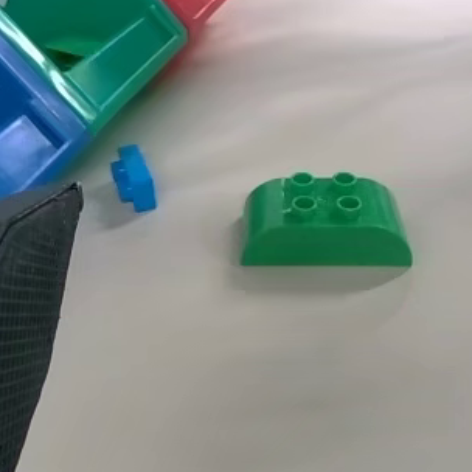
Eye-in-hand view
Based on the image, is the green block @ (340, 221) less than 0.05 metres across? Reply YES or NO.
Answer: YES
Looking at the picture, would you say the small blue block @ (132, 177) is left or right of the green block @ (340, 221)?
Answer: left
